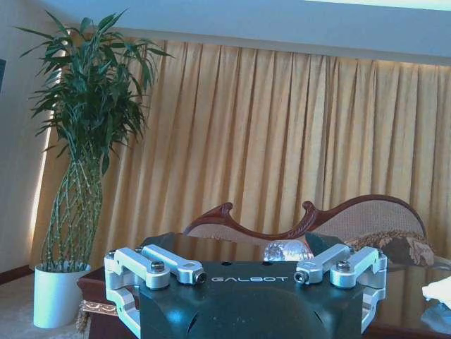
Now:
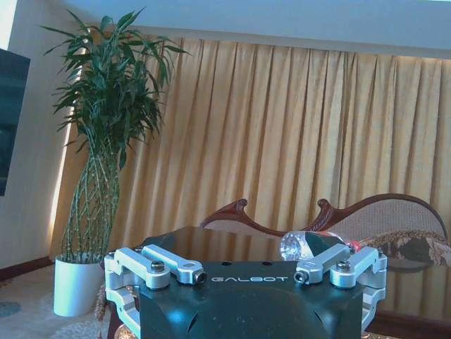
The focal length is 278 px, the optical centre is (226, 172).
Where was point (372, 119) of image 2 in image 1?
[354, 122]
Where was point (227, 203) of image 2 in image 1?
[213, 206]
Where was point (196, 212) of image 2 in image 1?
[182, 217]
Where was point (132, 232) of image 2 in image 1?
[116, 238]
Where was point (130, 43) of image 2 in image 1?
[112, 45]
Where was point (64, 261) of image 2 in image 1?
[44, 270]
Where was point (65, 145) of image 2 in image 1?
[45, 150]
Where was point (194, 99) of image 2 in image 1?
[178, 102]
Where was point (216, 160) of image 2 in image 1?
[201, 163]
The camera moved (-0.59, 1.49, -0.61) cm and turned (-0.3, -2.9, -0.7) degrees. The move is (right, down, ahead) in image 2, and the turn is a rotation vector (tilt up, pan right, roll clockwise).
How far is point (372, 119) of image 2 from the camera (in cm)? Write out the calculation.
Match in image 1: (354, 122)
Lens distortion: small
Corrected for the turn = (354, 122) rotated by (0.3, 2.9, 0.7) degrees = (372, 121)
Parallax in y = 121 − 119 = 2 px, too small to triangulate
Depth by eye ≈ 246.6 cm
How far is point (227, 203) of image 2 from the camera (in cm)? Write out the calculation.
Match in image 1: (213, 206)
Lens distortion: small
Corrected for the turn = (213, 206) rotated by (0.3, 2.9, 0.7) degrees = (227, 204)
Parallax in y = 204 − 203 = 1 px, too small to triangulate
Depth by eye ≈ 245.7 cm
